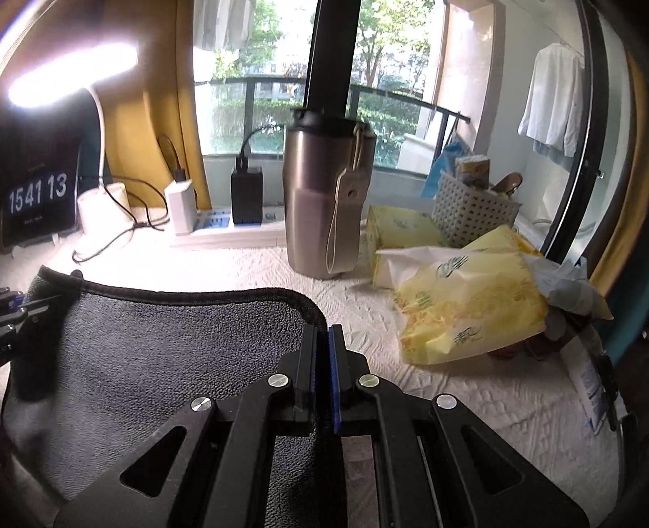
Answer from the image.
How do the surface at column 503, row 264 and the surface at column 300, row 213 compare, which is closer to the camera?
the surface at column 503, row 264
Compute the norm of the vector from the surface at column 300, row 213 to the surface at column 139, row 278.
19.7 centimeters
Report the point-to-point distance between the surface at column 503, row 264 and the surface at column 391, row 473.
15.1 centimeters
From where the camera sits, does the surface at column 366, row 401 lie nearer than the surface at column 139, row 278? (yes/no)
yes
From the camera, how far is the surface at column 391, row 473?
3.8 centimeters
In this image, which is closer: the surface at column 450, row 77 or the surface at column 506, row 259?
the surface at column 506, row 259
